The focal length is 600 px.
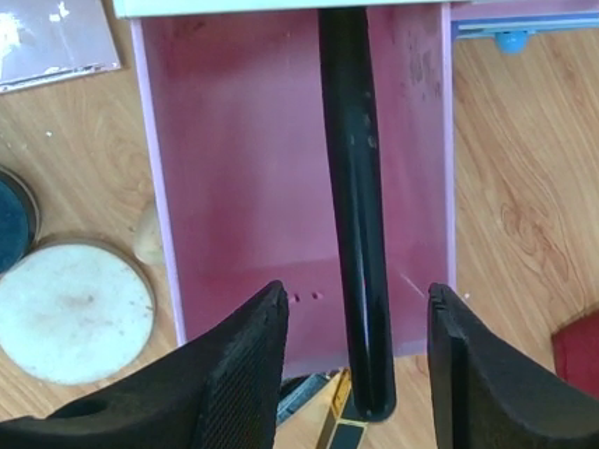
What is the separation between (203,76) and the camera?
8.06 inches

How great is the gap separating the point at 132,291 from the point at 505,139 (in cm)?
25.9

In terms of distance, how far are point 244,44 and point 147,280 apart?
0.720 ft

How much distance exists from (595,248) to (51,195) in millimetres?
369

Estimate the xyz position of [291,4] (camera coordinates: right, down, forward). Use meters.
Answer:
(-0.001, -0.047, 0.130)

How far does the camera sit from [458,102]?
38.5cm

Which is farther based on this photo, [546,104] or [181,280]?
[546,104]

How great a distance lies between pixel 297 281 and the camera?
207mm

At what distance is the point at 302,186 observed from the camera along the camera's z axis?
0.215m

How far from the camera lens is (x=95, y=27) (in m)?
0.340

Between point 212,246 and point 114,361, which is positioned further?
point 114,361

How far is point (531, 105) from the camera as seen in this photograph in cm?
39.3

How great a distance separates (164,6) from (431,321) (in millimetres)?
84

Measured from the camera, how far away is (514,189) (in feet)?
1.333

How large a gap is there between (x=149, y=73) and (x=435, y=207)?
7.8 centimetres

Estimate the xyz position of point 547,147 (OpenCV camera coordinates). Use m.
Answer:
(0.174, -0.054, 0.402)

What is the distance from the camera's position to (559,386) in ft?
0.260

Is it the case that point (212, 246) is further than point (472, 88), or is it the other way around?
point (472, 88)

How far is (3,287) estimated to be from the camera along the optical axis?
36.5cm

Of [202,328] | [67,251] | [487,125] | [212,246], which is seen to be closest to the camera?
[202,328]

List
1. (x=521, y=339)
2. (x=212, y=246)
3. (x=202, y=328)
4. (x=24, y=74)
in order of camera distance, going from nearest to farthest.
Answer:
(x=202, y=328)
(x=212, y=246)
(x=24, y=74)
(x=521, y=339)

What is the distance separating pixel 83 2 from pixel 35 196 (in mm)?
113

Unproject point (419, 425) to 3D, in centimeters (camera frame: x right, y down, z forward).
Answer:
(9.0, 15.0, 44.2)
